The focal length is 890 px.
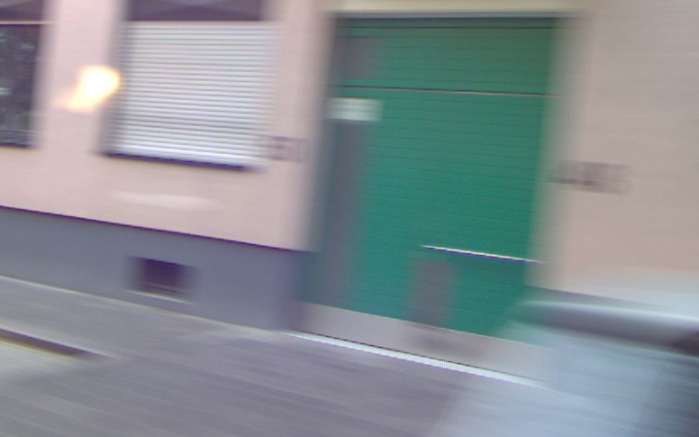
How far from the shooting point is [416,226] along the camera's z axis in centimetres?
892

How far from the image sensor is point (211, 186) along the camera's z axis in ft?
31.3

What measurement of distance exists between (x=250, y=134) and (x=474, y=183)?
2464 mm

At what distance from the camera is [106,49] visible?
10.3 metres

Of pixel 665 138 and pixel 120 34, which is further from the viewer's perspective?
pixel 120 34

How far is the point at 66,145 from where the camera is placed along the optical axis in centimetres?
1042

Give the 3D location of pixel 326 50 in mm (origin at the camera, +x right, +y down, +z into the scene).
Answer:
(-253, -1665, 9244)

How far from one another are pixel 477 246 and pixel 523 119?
122 centimetres

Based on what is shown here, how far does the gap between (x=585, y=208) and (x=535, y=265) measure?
756mm

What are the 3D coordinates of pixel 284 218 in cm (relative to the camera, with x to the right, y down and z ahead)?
(-69, 0, 915)

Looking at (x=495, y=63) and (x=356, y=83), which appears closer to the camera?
(x=495, y=63)

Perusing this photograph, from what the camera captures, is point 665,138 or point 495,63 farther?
point 495,63

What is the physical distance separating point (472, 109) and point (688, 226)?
2.20m

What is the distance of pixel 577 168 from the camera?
798 centimetres

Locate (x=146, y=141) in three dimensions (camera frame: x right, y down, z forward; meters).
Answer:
(-2.37, -0.86, 10.14)

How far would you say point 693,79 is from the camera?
301 inches

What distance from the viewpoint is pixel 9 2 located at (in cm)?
1108

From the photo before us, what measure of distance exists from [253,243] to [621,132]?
3714mm

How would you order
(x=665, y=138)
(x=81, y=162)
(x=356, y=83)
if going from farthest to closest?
(x=81, y=162), (x=356, y=83), (x=665, y=138)

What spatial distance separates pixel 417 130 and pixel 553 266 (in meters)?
1.90

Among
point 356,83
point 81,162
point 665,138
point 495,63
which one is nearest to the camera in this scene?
point 665,138

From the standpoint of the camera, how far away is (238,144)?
9.62m

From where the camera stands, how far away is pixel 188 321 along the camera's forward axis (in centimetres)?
924
